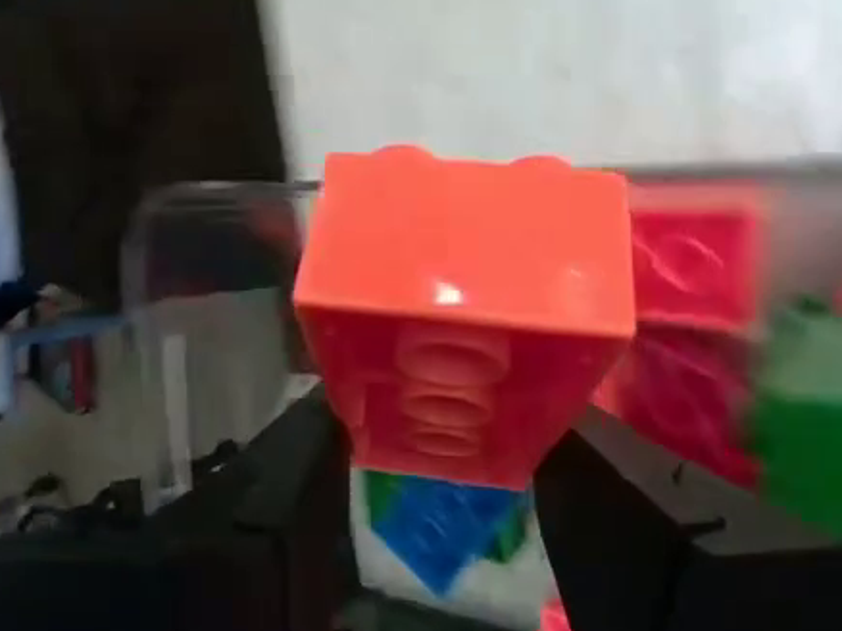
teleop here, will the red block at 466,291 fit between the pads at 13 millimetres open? No
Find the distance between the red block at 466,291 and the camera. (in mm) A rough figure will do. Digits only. 58
